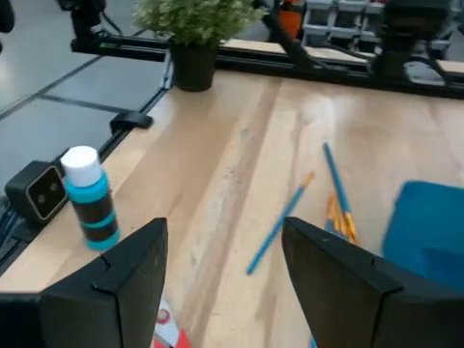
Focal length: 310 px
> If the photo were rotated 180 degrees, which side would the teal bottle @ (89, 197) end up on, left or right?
right
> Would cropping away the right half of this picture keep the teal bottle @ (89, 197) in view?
yes
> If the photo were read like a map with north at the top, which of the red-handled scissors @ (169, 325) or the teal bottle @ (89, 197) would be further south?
the red-handled scissors
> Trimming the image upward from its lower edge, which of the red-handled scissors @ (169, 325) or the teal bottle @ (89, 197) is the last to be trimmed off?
the teal bottle
